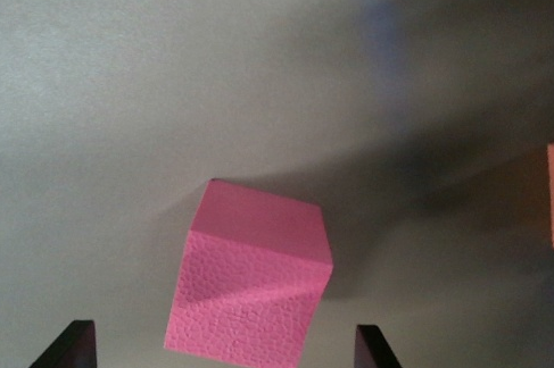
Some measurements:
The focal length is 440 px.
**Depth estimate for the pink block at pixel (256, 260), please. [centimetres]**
17.6 centimeters.

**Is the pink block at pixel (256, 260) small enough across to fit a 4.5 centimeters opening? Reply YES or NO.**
NO.

